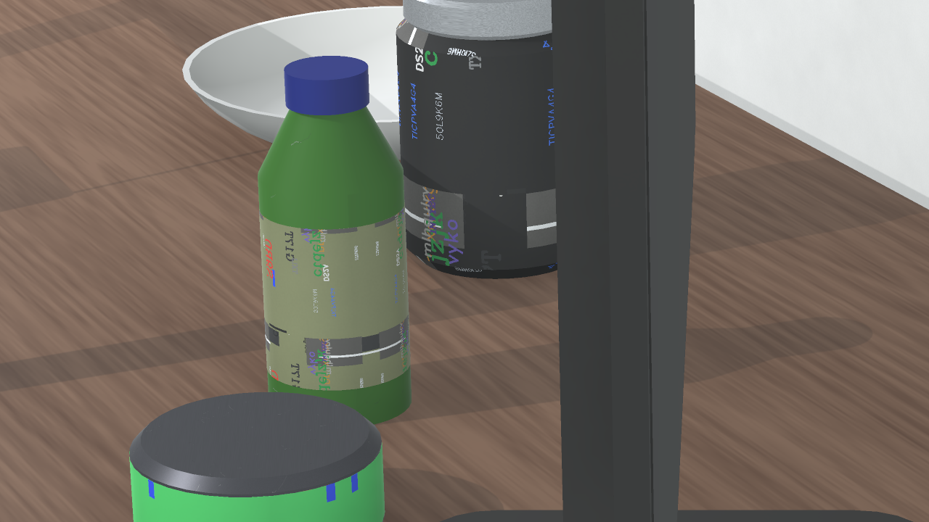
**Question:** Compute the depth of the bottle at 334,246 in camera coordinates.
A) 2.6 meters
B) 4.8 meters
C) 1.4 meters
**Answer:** C

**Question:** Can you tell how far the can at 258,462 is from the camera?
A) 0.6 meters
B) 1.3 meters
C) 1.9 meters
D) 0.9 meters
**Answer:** B

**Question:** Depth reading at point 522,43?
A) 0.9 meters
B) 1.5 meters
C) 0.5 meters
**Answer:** B

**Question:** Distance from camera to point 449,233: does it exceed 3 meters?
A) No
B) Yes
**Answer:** A

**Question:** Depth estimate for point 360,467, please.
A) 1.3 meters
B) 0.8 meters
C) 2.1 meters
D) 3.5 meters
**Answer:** A

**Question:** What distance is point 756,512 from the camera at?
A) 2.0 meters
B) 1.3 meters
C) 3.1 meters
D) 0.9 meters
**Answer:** B

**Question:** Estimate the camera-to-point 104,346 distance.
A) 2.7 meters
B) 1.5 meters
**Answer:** B

